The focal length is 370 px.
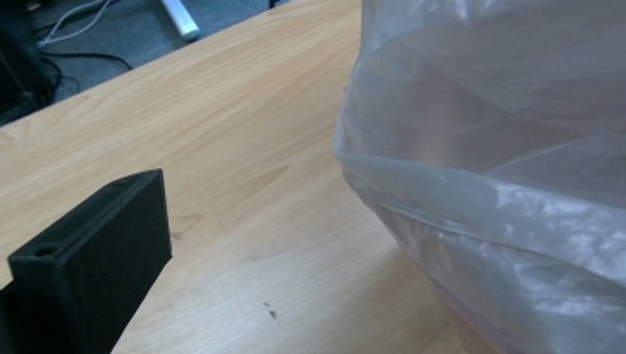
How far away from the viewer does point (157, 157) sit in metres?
0.299

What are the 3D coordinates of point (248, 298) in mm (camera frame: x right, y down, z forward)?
(-39, 74, 227)

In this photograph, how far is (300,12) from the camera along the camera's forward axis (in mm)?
393

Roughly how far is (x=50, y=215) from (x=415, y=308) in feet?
0.879

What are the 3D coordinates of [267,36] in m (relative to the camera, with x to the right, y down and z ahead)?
(-0.046, -0.142, 0.375)

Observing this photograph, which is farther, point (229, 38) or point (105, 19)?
point (105, 19)

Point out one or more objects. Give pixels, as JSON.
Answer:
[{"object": "bag", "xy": [525, 183]}]

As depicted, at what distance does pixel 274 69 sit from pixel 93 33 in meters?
1.539

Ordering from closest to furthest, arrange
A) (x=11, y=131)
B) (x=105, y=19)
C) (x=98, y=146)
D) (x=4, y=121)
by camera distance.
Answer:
1. (x=98, y=146)
2. (x=11, y=131)
3. (x=4, y=121)
4. (x=105, y=19)

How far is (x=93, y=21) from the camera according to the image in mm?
1561

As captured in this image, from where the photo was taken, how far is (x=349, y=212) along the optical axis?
0.254m

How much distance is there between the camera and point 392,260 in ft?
0.760

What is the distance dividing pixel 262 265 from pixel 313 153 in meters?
0.094

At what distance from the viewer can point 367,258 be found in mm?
234

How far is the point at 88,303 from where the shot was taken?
61 millimetres

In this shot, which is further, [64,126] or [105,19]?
[105,19]

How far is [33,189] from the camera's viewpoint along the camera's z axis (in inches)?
11.49

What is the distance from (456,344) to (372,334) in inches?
1.76
